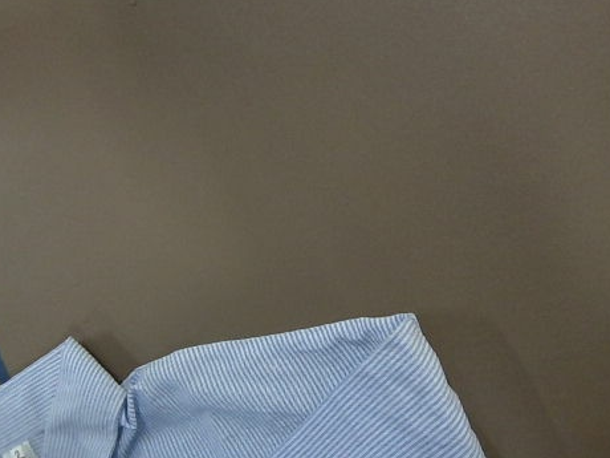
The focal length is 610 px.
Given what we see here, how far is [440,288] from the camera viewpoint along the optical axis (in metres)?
0.278

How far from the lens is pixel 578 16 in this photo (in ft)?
0.821

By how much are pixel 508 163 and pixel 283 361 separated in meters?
0.139

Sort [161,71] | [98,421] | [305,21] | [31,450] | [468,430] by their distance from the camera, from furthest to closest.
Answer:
[31,450]
[98,421]
[161,71]
[305,21]
[468,430]

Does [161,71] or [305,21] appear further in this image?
[161,71]

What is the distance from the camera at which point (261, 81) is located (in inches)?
11.65

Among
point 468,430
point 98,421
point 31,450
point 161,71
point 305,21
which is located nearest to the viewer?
point 468,430

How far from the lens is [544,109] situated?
257mm

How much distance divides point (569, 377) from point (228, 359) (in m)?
0.160

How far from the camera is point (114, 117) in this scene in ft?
1.067

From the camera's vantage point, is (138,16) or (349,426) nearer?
(349,426)

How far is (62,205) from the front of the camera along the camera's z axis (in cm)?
34.0

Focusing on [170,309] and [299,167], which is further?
[170,309]

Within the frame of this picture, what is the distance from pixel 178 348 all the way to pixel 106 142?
11.6 cm

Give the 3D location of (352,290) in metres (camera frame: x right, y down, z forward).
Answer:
(0.022, 0.029, 0.290)

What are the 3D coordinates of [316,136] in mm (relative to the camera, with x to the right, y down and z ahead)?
(5, -44, 289)

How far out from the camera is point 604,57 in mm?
248

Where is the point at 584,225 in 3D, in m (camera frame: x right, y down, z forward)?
(0.117, -0.002, 0.256)

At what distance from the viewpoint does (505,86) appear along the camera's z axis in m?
0.262

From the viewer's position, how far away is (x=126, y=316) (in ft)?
1.094

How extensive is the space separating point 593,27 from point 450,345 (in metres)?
0.147

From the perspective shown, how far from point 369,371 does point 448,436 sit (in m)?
0.044

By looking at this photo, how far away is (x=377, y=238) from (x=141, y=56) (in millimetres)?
153
